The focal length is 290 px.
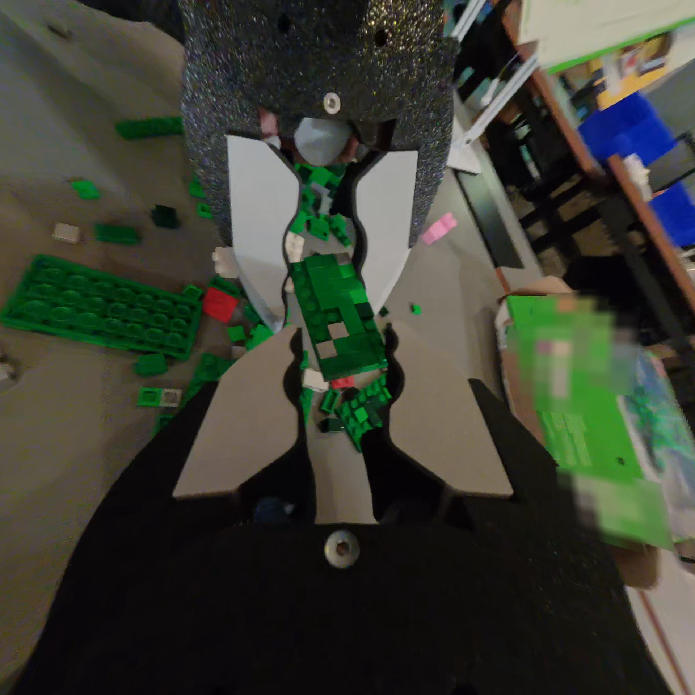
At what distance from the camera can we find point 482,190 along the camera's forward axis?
48.0 centimetres

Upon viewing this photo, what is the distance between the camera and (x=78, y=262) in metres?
0.134

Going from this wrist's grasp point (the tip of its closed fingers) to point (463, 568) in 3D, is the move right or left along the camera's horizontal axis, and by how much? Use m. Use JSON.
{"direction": "right", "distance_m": 0.020}

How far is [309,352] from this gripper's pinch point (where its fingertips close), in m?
0.051

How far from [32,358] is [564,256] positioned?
13.206 ft

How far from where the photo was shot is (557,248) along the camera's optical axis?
314.8 centimetres

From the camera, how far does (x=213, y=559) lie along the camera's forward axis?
48 mm

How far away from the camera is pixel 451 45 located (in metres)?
0.099

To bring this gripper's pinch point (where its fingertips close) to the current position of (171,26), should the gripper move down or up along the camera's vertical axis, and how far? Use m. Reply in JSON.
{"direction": "up", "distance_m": 0.142}

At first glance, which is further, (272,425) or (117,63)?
(117,63)

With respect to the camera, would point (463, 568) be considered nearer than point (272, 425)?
Yes

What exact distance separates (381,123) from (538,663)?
15.3 centimetres

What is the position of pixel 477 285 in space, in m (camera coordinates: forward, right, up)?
(0.357, 0.160, 0.076)

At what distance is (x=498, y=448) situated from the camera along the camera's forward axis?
0.234 feet

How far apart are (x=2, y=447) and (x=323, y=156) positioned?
0.168 m

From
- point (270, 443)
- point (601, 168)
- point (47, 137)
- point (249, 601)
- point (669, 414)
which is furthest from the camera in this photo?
point (601, 168)

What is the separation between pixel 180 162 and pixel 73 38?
8.6cm

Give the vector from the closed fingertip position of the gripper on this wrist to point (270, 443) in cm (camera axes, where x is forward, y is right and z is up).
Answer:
(-7.2, -1.8, -3.3)

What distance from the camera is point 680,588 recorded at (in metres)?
0.391

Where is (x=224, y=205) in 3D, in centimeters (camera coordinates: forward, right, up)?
(11.5, -4.9, 5.6)

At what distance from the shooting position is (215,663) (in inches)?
1.52

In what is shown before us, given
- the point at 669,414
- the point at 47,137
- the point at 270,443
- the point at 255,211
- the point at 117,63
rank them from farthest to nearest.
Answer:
the point at 669,414, the point at 117,63, the point at 47,137, the point at 255,211, the point at 270,443

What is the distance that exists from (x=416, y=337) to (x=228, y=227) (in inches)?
3.49

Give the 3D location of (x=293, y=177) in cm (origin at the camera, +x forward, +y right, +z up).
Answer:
(11.5, -2.1, 6.7)

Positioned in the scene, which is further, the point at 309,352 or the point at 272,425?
the point at 309,352

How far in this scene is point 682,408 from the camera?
2.771 meters

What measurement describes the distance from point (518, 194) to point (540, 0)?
1.568m
